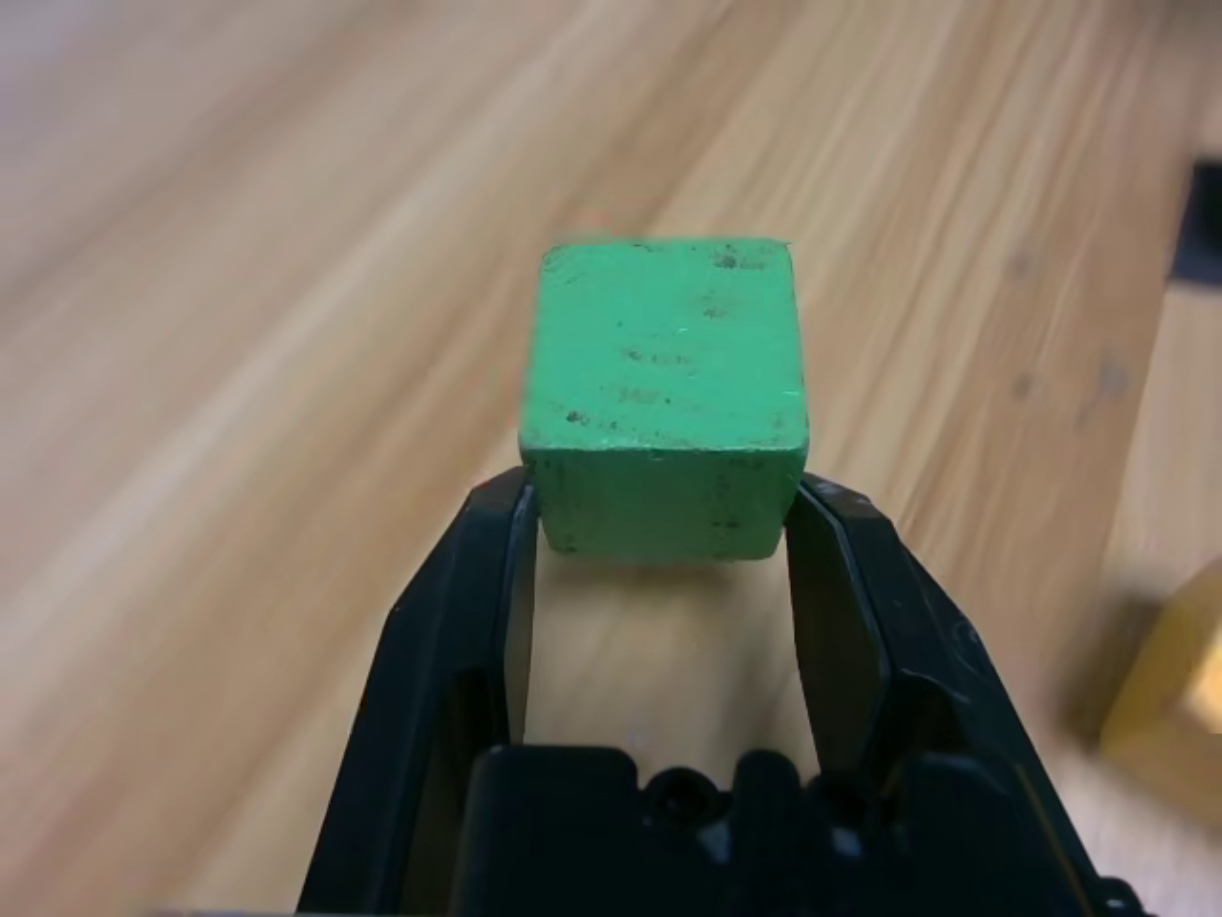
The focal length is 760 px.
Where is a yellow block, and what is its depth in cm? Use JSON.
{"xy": [1165, 721], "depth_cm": 11.0}
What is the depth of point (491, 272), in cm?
23.5
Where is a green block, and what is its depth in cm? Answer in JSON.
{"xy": [663, 411], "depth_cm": 10.3}
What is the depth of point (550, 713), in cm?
15.4
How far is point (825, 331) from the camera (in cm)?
20.0
